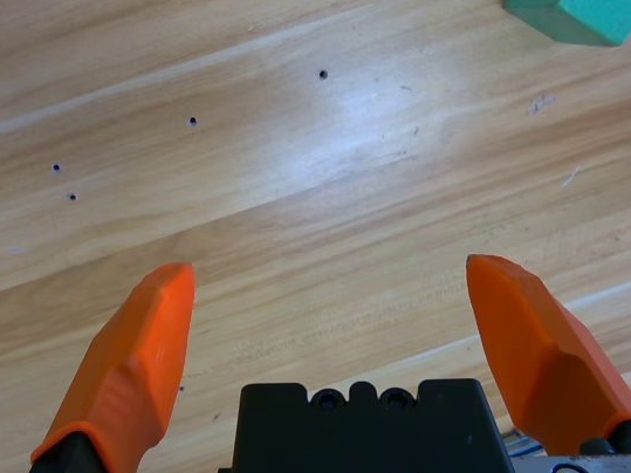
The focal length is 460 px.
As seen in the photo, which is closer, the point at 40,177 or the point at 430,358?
the point at 40,177

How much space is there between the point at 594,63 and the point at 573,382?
0.716 ft

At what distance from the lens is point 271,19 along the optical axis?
21.1cm

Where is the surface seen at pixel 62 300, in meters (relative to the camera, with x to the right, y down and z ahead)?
(-0.139, 0.035, 0.247)

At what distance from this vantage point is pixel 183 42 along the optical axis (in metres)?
0.208

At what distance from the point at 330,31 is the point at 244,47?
0.041 meters

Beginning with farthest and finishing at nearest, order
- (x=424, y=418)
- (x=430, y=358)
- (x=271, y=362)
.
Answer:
1. (x=430, y=358)
2. (x=271, y=362)
3. (x=424, y=418)

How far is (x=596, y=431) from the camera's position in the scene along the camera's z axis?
9.0 cm

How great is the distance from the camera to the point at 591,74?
25.3 centimetres

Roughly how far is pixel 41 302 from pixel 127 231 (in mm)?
64

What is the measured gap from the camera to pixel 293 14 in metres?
0.212

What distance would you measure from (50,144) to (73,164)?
0.013m

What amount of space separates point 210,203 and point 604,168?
23.3cm

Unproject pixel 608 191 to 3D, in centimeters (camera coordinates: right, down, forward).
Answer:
(18.1, -2.8, 28.8)

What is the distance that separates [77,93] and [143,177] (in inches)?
1.86

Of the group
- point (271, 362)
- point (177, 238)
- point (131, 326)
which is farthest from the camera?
point (271, 362)

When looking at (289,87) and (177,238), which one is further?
(177,238)

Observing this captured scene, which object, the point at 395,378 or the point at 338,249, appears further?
the point at 395,378

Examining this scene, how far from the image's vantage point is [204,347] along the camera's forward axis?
0.278 m

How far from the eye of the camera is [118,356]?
0.093 m

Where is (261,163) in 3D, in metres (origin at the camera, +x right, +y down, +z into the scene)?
(-0.028, -0.038, 0.238)

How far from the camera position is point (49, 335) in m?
0.254

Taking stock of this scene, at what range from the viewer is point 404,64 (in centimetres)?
23.2
